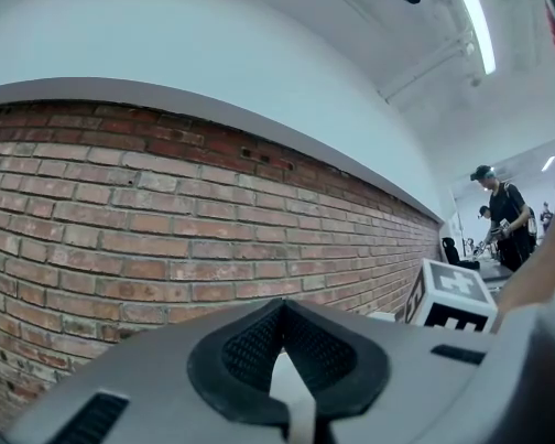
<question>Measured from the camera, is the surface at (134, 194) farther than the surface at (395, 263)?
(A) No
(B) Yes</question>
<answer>(A)</answer>
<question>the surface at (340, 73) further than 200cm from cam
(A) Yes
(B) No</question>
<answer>(B)</answer>
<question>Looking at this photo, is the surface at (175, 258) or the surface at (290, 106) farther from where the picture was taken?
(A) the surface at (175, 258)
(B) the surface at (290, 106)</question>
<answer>(B)</answer>
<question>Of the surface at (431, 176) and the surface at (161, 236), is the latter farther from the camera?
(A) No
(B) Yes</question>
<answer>(A)</answer>
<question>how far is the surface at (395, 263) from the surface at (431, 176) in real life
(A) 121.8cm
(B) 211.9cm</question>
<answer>(B)</answer>
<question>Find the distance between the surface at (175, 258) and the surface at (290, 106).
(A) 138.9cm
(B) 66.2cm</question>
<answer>(B)</answer>
